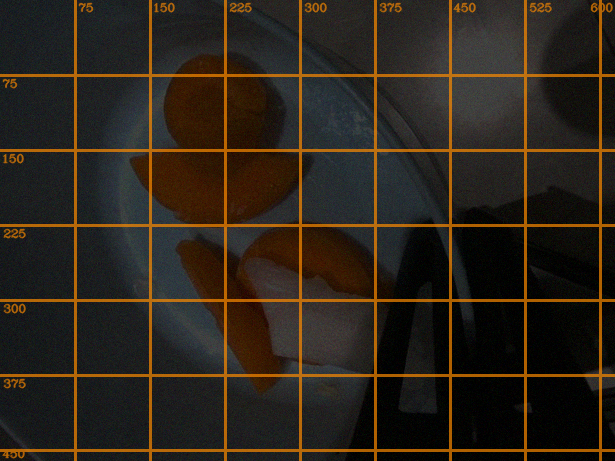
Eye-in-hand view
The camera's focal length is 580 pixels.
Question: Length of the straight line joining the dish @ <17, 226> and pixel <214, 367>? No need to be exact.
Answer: About 6 centimetres

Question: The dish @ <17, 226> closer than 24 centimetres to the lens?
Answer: Yep

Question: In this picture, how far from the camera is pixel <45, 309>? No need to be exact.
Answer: About 14 centimetres

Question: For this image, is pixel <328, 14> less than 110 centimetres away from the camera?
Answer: Yep

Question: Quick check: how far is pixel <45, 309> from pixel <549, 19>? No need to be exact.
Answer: About 65 centimetres

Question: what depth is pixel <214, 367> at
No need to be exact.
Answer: About 15 centimetres

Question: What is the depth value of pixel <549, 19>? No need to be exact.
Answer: About 63 centimetres

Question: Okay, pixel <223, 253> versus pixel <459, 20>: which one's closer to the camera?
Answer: Pixel <223, 253>

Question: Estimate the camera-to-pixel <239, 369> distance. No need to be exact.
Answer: About 15 centimetres

